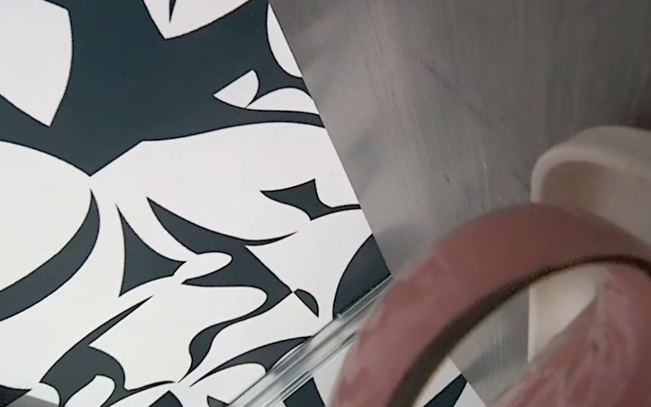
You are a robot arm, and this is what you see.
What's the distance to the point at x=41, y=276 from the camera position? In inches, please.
19.2 in
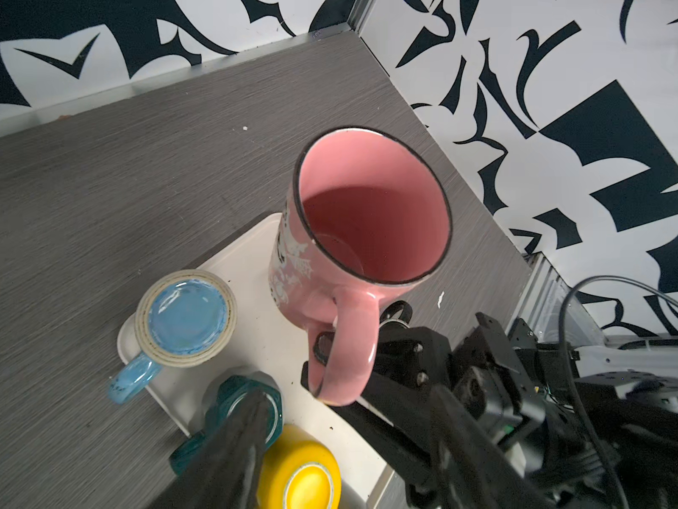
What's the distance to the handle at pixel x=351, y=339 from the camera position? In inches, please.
4.7 in
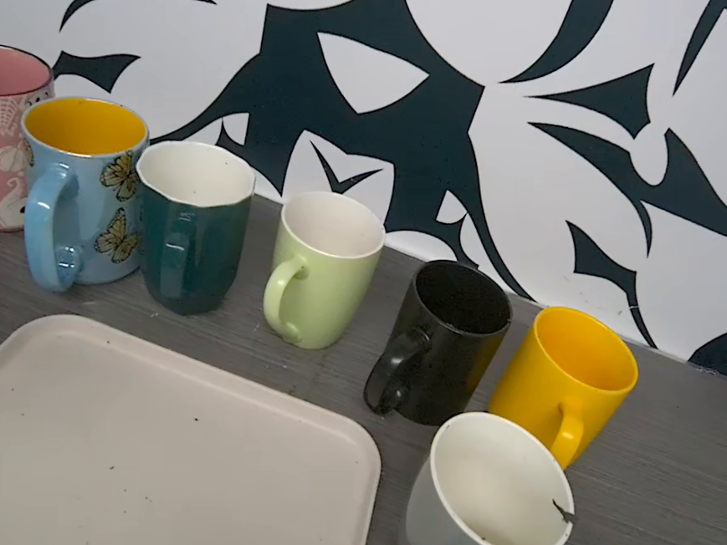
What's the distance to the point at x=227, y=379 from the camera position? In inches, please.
16.3 in
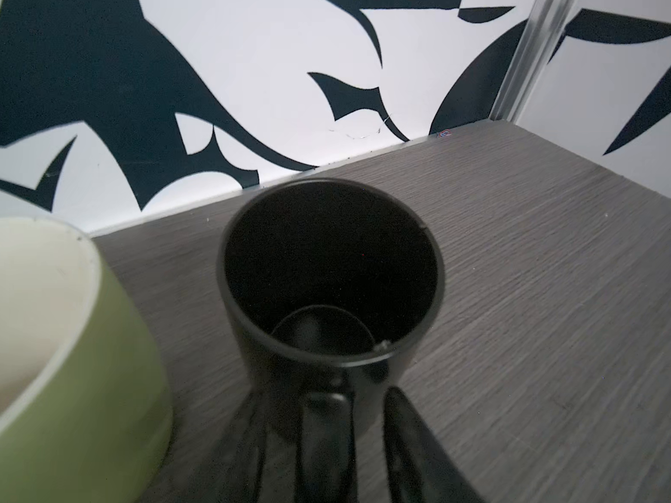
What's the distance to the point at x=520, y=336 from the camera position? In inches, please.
7.9 in
